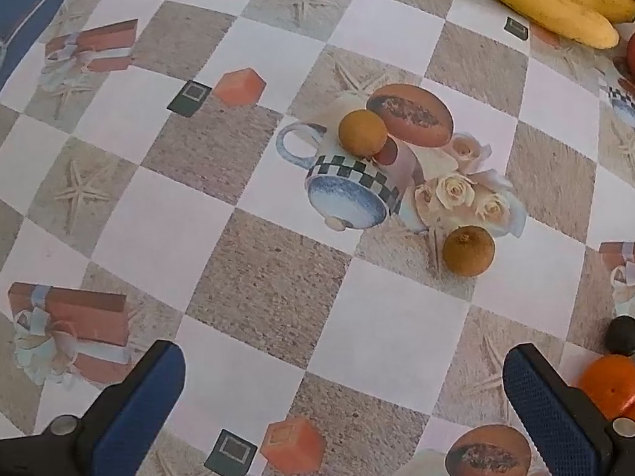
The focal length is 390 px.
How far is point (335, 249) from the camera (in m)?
0.196
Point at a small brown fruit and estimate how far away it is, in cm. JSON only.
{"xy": [467, 249], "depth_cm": 17.9}
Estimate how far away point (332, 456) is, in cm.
16.6
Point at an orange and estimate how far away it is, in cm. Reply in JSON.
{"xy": [610, 381], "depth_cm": 15.8}
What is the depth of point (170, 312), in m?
0.180
